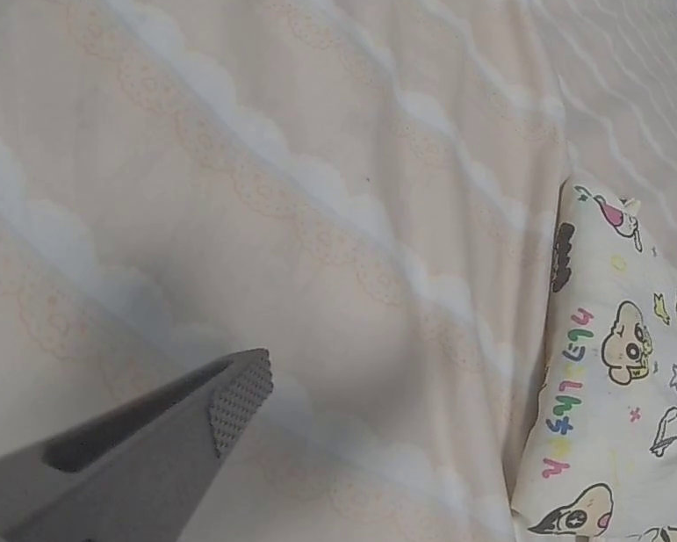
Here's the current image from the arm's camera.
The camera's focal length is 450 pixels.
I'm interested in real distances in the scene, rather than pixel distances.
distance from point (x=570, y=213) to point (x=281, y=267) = 16.9 cm
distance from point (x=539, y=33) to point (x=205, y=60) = 24.8 cm
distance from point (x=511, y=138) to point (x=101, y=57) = 21.9 cm
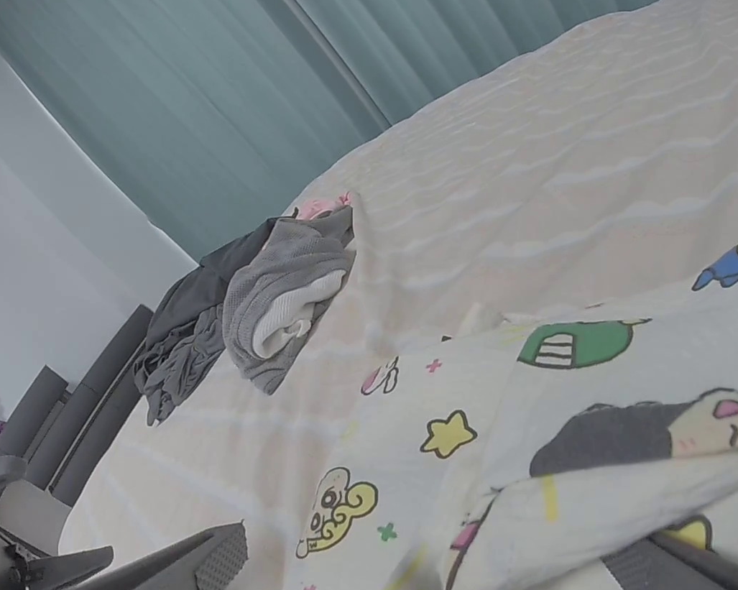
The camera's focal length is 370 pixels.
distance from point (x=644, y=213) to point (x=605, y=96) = 28.1 cm
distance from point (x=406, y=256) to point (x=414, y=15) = 126.0 cm
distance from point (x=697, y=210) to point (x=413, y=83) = 140.6 cm
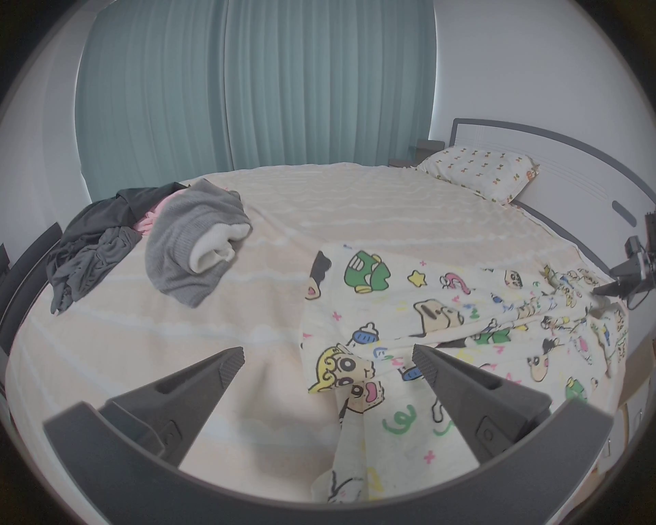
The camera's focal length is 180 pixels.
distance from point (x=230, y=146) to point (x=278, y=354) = 148.0 cm
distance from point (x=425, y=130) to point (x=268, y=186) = 159.6 cm
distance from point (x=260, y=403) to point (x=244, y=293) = 10.9 cm
